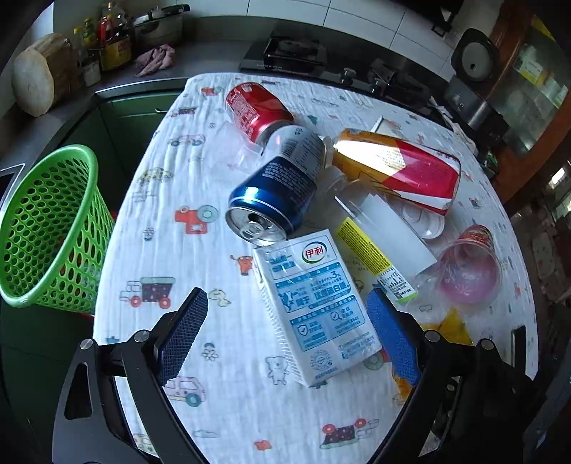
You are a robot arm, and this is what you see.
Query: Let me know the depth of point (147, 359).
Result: Point (147, 359) sits about 57 mm away.
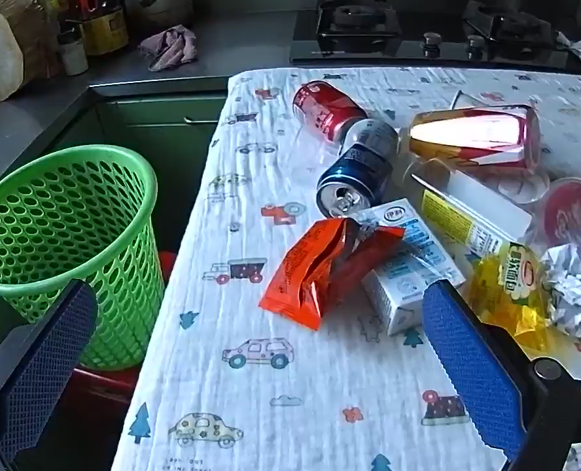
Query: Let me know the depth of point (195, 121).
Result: Point (195, 121) sits about 806 mm away.
